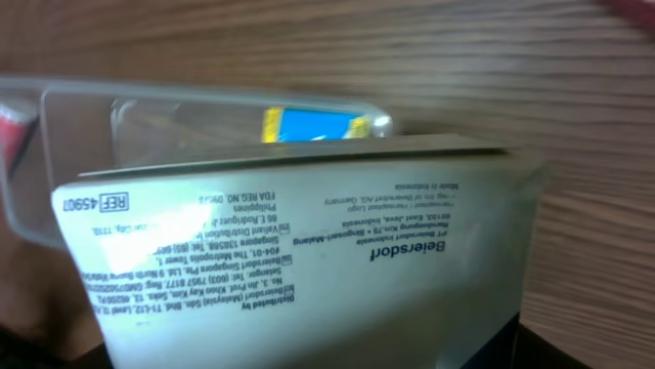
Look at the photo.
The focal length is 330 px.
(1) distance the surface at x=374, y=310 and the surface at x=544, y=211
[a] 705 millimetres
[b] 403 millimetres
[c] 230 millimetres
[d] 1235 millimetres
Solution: [c] 230 millimetres
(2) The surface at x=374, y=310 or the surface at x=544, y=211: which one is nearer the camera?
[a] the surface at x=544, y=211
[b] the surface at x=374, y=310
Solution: [b] the surface at x=374, y=310
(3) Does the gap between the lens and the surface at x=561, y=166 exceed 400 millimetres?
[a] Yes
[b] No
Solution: [b] No
